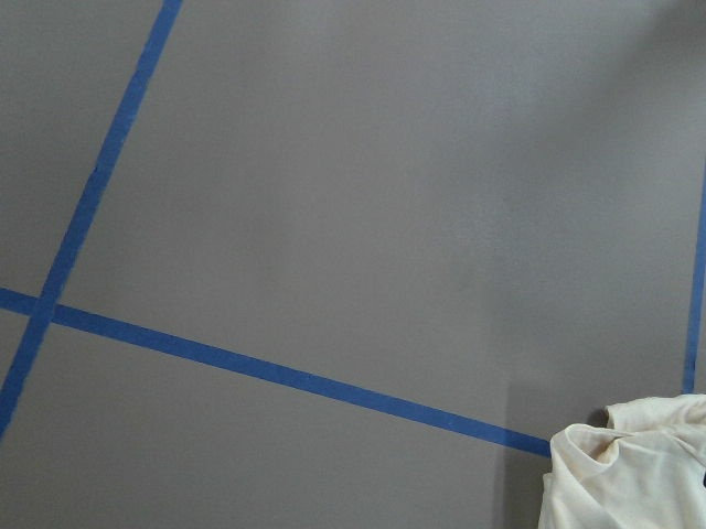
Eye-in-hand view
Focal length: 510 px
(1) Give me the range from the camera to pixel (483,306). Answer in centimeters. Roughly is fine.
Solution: About 32 centimeters
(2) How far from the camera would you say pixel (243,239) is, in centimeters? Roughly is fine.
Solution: About 29 centimeters
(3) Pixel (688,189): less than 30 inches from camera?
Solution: Yes
